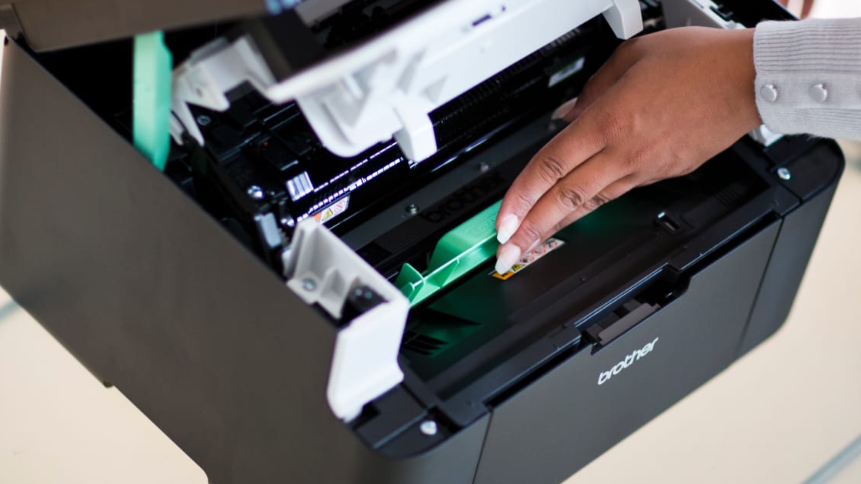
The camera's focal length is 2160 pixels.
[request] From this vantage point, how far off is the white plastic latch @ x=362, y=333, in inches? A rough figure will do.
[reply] roughly 42 in
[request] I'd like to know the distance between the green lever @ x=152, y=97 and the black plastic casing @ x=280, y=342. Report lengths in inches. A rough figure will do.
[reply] roughly 6 in
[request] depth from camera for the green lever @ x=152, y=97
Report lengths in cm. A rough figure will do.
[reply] roughly 113 cm
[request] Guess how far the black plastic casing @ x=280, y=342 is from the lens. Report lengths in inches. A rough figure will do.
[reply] roughly 44 in
